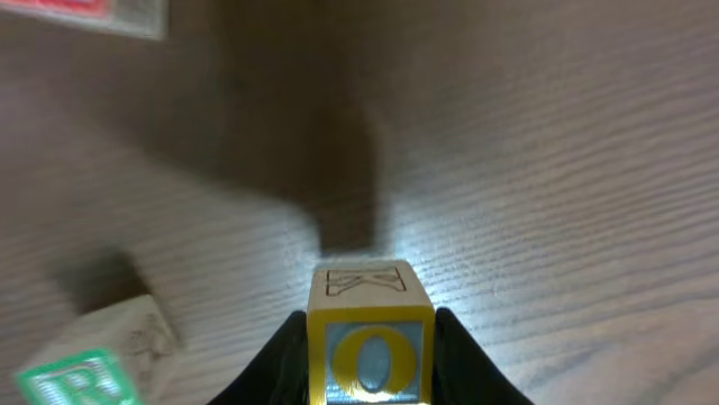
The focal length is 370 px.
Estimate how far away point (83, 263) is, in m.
0.13
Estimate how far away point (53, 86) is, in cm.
11.4
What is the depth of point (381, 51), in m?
0.12
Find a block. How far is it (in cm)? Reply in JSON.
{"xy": [371, 309], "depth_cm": 7.7}
